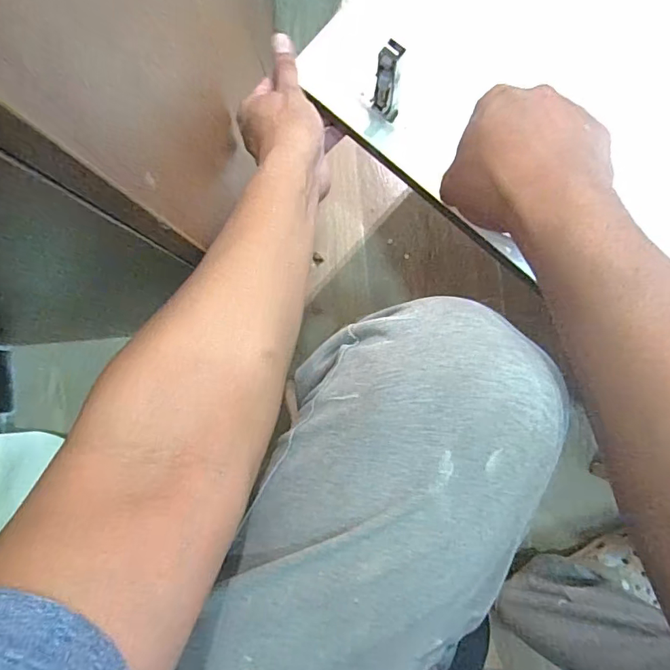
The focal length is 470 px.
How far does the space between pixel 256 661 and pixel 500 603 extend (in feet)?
1.686

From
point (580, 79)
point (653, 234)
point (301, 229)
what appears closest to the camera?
point (301, 229)

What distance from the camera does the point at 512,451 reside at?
0.217 meters

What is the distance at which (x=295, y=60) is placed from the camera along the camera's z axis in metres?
0.407

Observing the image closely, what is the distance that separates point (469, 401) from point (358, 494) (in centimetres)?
7.2

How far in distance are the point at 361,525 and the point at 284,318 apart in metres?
0.127

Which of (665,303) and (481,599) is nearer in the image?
(665,303)

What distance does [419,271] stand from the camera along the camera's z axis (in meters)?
0.725

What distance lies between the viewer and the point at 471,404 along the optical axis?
0.217 m

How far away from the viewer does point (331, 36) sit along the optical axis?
40.9 centimetres

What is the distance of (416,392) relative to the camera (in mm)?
224

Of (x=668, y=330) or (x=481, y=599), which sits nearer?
(x=668, y=330)

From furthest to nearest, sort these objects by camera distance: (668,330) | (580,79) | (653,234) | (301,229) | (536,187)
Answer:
(653,234), (580,79), (301,229), (536,187), (668,330)

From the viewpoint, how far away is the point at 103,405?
8.64 inches

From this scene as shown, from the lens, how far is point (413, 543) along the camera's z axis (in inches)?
8.97

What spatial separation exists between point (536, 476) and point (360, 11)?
402 mm

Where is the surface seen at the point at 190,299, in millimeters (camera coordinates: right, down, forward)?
(-81, -20, 262)

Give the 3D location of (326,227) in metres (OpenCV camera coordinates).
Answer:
(-0.013, -0.173, 0.753)

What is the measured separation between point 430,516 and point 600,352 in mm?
108

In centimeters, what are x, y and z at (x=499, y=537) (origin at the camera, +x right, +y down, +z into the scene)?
(8.4, 10.3, 23.7)

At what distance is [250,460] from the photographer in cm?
24.5

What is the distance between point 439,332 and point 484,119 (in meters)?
0.143

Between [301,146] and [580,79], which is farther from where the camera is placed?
[580,79]
